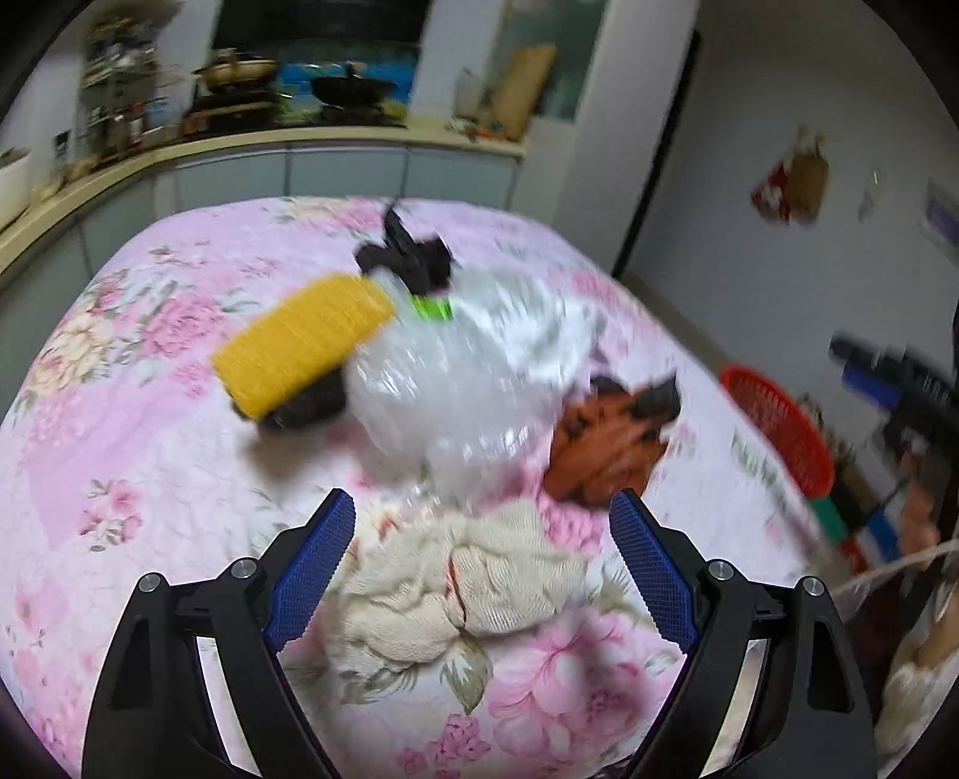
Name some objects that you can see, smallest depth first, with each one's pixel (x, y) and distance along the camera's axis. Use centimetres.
white knit glove: [409, 597]; 10.4 cm
yellow sponge: [314, 331]; 13.8 cm
clear plastic bag: [440, 400]; 14.6 cm

